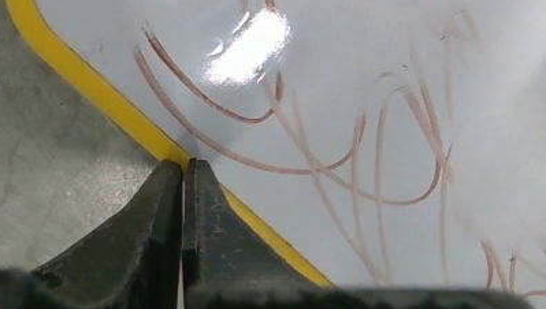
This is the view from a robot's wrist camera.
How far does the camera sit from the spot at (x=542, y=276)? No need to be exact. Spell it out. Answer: Two hundred fourteen millimetres
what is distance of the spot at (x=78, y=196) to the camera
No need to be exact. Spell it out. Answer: One hundred fifty-three millimetres
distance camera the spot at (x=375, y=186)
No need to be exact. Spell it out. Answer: One hundred seventy-seven millimetres
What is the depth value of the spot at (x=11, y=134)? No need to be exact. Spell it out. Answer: One hundred thirty-nine millimetres
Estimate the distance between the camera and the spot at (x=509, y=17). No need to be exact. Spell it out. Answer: One hundred sixty-one millimetres
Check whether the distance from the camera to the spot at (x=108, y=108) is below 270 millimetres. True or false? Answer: True
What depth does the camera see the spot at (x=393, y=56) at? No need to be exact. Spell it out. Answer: One hundred fifty-seven millimetres
